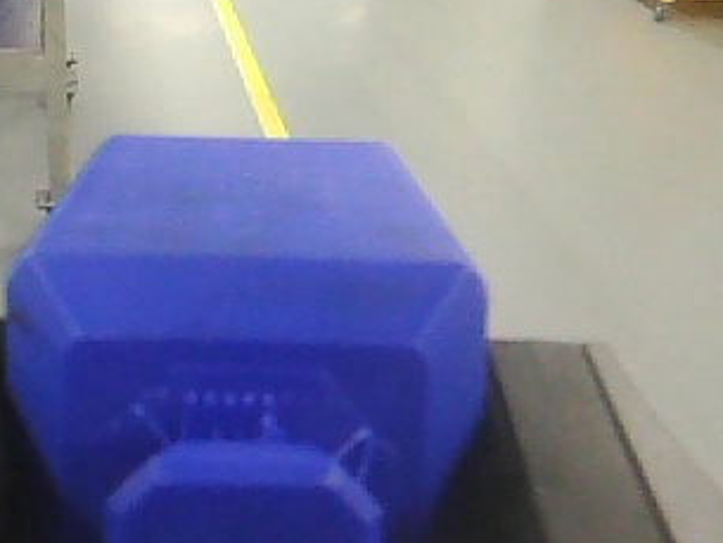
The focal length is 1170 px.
- Is pixel [321, 494] at a shallower depth than pixel [638, 342]?
- yep
- What's the distance from my viewpoint to pixel [513, 228]? In millimetres, please. A rough figure will do.
- I'd estimate 2420 mm.
- Compared with pixel [427, 290], is pixel [439, 129] closer to the camera?
- nope
